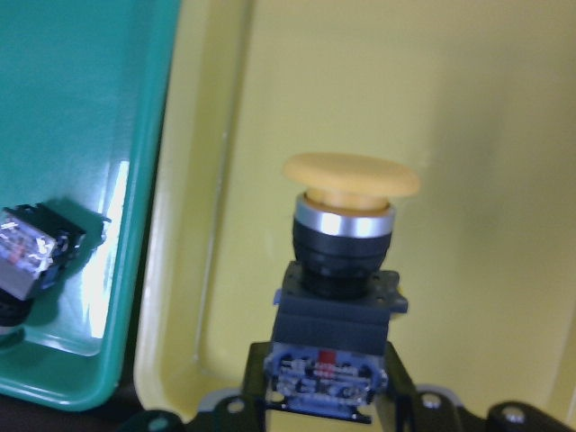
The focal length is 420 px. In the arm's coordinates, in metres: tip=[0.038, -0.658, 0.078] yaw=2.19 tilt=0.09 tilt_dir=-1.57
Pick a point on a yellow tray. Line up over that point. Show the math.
Yellow tray: at (453, 90)
Where the gripper would land: (321, 311)
Gap right in the picture ≈ 0.069 m
Gap up in the picture ≈ 0.117 m
Picture right, in the arm's axes = (cos(yaw), sin(yaw)) = (cos(2.19), sin(2.19)) = (-0.580, 0.814)
Picture up, in the arm's axes = (-sin(yaw), cos(yaw)) = (-0.814, -0.580)
Move = gap right * picture right + gap up * picture up = 0.069 * (-0.580, 0.814) + 0.117 * (-0.814, -0.580) = (-0.135, -0.012) m
Target = tip + move = (0.038, -0.658) + (-0.135, -0.012) = (-0.097, -0.670) m
Distance to move = sqrt((-0.135)^2 + (-0.012)^2) = 0.136 m
Lined up before the move (within 0.02 m)? 0.136 >= 0.02, so no
